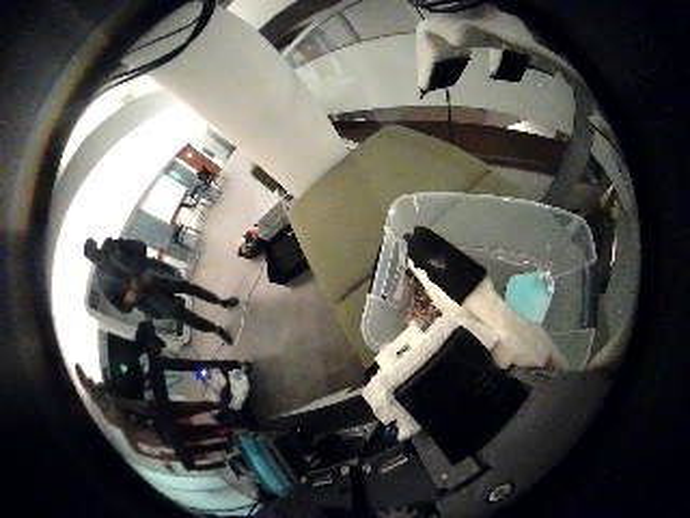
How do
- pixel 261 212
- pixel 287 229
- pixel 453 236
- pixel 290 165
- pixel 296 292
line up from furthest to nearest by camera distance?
pixel 261 212, pixel 287 229, pixel 296 292, pixel 290 165, pixel 453 236

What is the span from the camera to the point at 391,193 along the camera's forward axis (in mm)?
561

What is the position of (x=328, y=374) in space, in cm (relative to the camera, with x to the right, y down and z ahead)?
(-8.5, 74.4, 86.4)

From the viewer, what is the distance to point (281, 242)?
4.485 feet

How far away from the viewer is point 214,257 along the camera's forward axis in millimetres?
2395

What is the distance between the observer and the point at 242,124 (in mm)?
575

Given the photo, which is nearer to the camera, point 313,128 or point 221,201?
point 313,128

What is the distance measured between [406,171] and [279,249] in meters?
1.157

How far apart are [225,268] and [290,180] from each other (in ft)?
5.841

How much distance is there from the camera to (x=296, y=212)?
31.33 inches

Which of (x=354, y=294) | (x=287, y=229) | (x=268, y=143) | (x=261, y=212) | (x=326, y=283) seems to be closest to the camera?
(x=354, y=294)

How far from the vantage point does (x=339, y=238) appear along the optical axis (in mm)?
603

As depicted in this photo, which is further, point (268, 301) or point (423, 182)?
point (268, 301)

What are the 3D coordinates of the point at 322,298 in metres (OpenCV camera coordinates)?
(-0.138, 0.303, 1.090)

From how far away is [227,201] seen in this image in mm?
3282

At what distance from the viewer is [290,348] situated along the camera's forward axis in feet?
3.481

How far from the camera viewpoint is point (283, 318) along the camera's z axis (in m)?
1.186

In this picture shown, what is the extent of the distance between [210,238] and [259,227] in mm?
2583

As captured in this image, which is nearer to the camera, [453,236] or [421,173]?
[453,236]

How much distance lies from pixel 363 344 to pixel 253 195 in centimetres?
295.7

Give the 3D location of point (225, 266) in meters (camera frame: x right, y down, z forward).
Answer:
(-1.695, 0.168, 2.028)

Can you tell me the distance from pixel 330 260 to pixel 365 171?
1.377ft

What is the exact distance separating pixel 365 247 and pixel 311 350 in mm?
851
